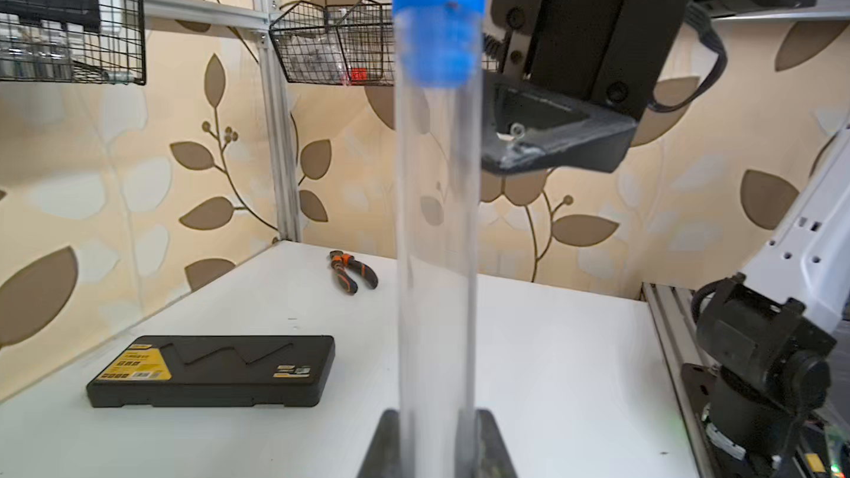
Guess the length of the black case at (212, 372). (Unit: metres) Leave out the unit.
0.248
